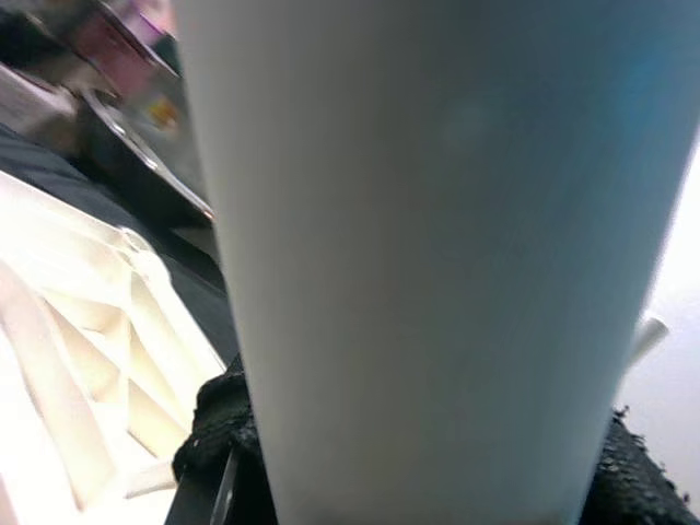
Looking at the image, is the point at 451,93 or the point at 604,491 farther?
the point at 604,491

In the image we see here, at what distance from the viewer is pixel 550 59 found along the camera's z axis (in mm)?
42

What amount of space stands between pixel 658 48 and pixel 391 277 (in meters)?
0.035

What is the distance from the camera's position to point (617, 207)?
0.161ft

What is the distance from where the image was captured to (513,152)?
44 mm

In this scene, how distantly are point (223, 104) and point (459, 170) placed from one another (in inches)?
1.09

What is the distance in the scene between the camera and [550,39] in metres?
0.042

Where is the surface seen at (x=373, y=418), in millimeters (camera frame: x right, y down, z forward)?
(2, 20, 57)

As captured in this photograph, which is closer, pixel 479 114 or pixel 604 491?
pixel 479 114

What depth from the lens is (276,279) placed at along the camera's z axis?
0.054m

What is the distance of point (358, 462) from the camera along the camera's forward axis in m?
0.060

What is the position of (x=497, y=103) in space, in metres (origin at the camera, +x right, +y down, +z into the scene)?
(0.014, -0.016, 0.043)

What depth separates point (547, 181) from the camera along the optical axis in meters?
0.046

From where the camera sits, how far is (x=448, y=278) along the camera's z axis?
49mm

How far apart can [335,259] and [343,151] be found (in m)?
0.012

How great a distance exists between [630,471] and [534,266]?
0.040 m

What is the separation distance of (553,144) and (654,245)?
2.3 centimetres

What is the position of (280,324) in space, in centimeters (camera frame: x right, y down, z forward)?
(-1.0, 0.8, 5.7)

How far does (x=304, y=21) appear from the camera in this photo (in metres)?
0.043
